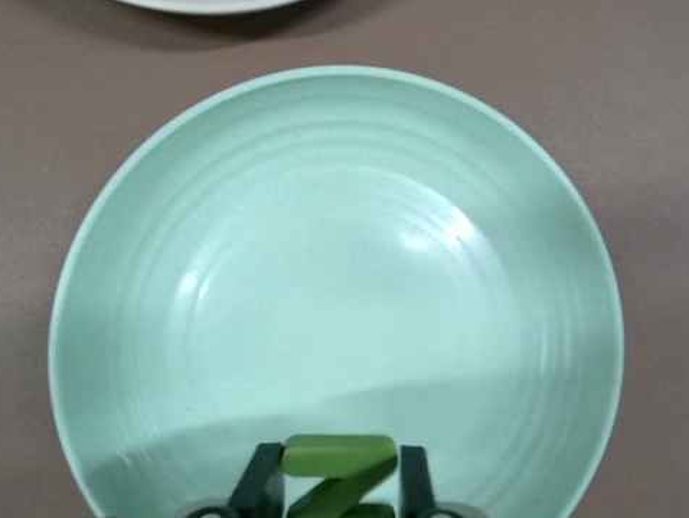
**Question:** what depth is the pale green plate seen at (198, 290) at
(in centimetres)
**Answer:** About 20.8cm from the camera.

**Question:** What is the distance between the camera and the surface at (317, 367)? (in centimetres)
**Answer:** That's 21.1cm.

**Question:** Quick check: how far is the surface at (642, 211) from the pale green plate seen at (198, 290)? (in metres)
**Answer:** I get 0.182m.

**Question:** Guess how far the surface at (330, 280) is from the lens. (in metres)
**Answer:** It's about 0.212m away.

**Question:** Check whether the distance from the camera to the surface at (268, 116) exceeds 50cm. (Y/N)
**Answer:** N.

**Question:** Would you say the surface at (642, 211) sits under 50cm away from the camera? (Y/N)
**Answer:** Y.

